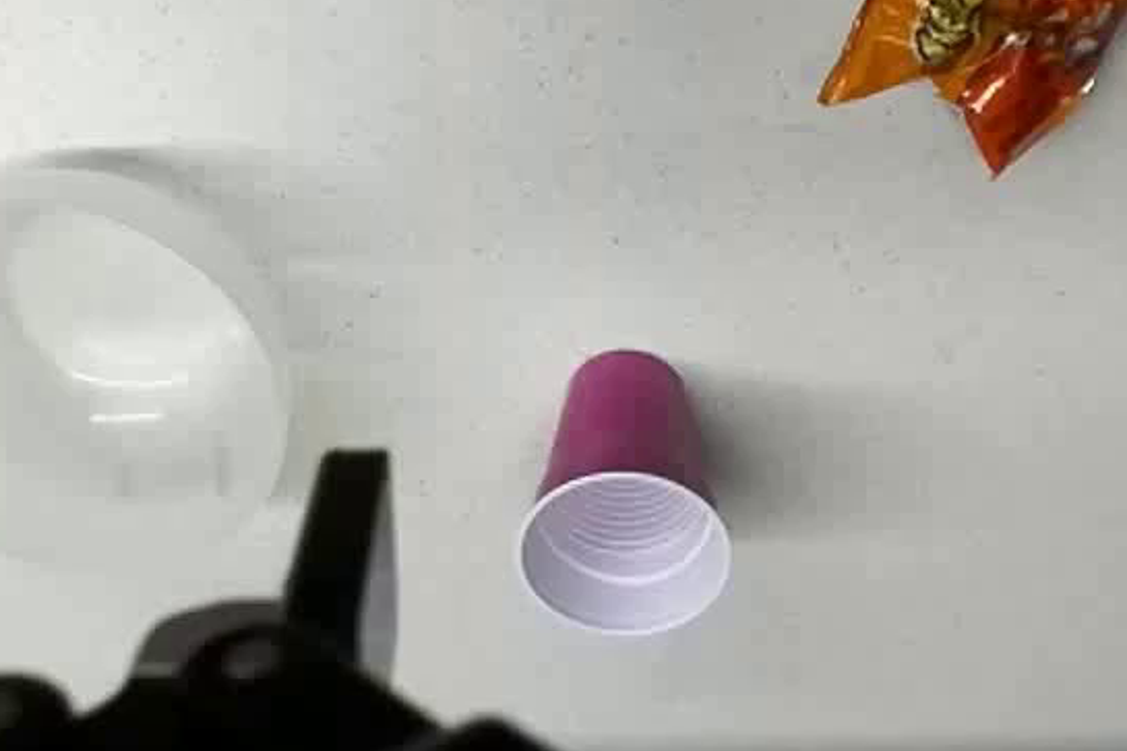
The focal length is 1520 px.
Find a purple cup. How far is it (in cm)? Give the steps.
Pixel: (627, 421)
Edge pixels: (624, 350), (624, 634)
Apparent size = 634 - 350 = 284 px
Physical size ≈ 13.2 cm
Depth = focal length × physical size / apparent size = 1520 × 13.2 / 284 = 70.6 cm
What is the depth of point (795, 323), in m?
0.70
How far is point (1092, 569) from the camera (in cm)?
77.2
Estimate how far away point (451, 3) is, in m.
0.63
